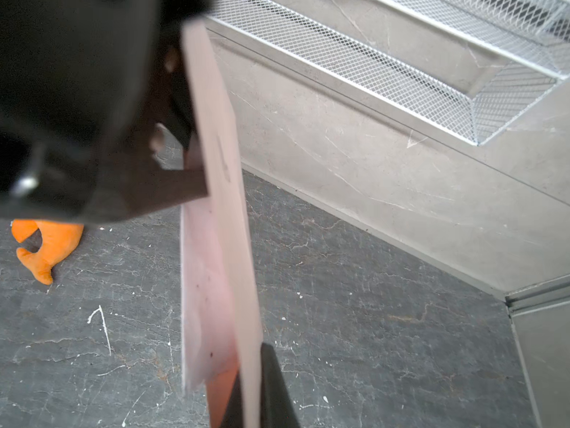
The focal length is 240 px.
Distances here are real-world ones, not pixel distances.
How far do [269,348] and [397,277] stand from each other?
1.738 feet

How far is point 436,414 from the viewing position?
1.405 feet

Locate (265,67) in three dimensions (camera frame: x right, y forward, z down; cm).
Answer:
(-3.9, 43.9, -24.7)

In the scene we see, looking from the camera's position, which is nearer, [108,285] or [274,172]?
[108,285]

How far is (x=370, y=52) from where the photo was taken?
0.363 meters

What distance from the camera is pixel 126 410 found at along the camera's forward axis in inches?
11.40

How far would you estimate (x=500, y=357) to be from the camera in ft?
1.759

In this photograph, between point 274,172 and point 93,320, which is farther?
point 274,172

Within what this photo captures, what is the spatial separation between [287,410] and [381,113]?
0.464 meters

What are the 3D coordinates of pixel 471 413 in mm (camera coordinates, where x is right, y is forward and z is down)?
(318, 451, 320)

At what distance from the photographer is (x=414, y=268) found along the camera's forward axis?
582 mm

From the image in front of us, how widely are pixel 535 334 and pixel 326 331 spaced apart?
0.521 m

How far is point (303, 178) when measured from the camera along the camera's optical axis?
58.8cm

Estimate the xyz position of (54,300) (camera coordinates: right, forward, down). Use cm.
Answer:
(-33.0, 31.7, 11.5)

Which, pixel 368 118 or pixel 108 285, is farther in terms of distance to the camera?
pixel 368 118

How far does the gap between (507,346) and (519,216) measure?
0.862 feet

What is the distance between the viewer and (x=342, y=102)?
1.464ft

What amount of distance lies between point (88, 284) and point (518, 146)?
27.34 inches

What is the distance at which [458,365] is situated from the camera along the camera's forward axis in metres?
0.491

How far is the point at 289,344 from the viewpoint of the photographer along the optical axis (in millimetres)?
400

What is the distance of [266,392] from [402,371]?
478 mm

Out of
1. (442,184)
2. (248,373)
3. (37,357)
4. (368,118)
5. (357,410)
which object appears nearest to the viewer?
(248,373)

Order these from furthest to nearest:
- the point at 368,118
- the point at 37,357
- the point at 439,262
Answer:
the point at 439,262
the point at 368,118
the point at 37,357
